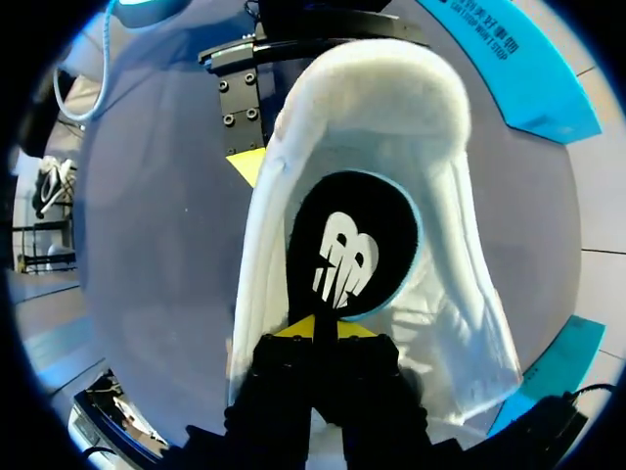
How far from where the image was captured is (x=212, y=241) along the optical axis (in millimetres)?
141

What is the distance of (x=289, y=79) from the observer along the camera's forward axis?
0.139 meters

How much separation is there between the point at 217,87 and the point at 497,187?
0.973ft

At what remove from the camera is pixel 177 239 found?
13.9 centimetres

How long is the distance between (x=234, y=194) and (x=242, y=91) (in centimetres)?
8.0

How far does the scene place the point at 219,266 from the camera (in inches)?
5.60

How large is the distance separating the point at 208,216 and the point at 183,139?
0.269ft

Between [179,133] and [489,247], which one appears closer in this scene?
[179,133]

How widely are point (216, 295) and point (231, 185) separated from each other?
8.6 centimetres

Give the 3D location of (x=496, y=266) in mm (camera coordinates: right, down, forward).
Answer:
(174, 27, 158)

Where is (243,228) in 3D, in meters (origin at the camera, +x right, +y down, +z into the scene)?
(-0.061, -0.009, 0.142)

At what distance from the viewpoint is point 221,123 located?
0.451 ft

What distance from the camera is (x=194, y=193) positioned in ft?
0.455

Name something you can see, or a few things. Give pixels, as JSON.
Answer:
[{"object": "white shoe", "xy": [461, 293]}, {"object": "black insole", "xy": [348, 246]}]

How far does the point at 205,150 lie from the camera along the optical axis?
138mm

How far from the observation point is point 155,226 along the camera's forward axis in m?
0.137
